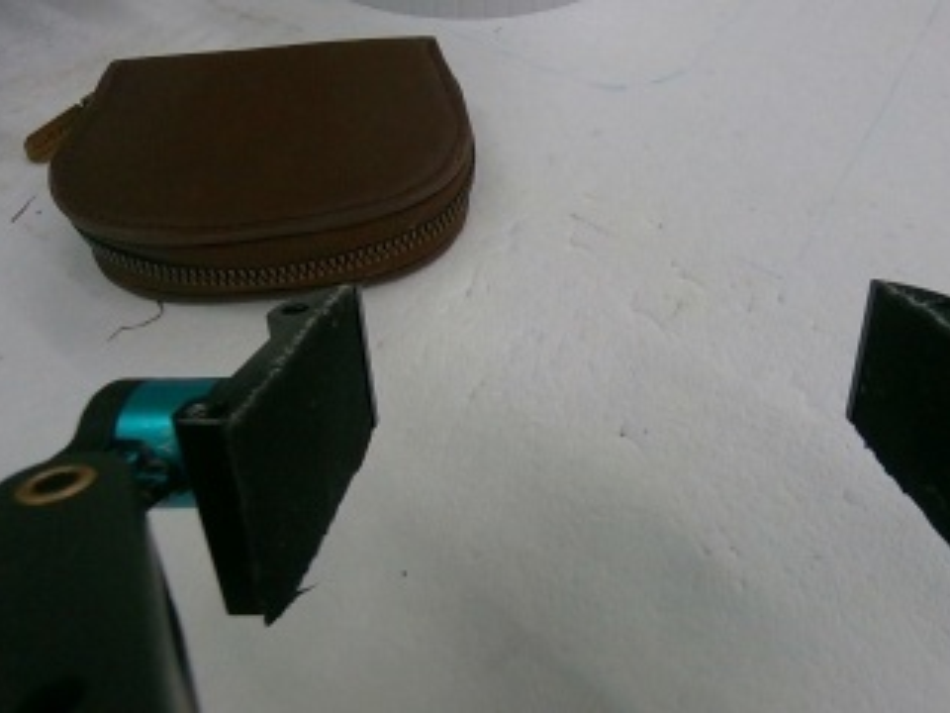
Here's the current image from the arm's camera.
- How wide does the hand have to open to take the brown leather-like pouch?
- 0.102 m
